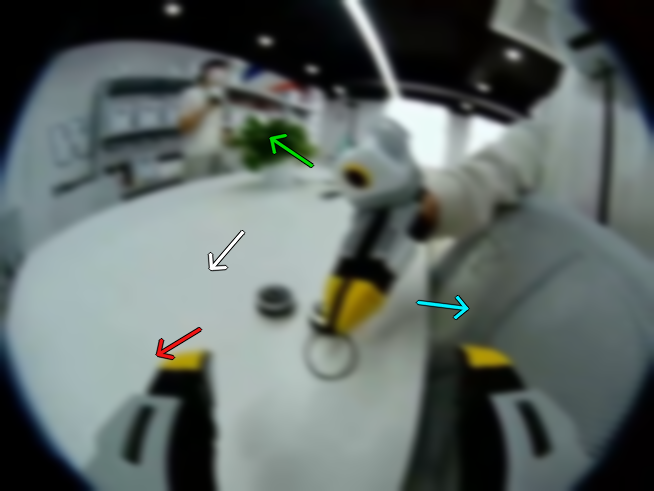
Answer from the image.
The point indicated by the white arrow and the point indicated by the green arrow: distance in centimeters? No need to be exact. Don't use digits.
sixty-four centimetres

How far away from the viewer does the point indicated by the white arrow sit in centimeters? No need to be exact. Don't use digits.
twenty-nine centimetres

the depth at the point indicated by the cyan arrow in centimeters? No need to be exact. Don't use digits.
twenty-four centimetres

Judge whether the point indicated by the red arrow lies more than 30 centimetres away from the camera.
no

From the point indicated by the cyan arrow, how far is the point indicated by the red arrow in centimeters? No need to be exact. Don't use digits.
thirty-six centimetres

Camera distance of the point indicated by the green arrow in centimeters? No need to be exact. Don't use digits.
seventy-three centimetres

